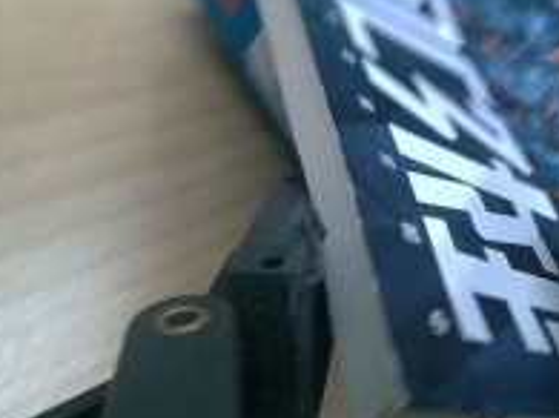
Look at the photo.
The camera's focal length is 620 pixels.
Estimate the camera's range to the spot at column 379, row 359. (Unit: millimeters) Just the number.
91
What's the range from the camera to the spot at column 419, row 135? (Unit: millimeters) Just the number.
123
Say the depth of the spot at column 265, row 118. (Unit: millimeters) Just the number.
189
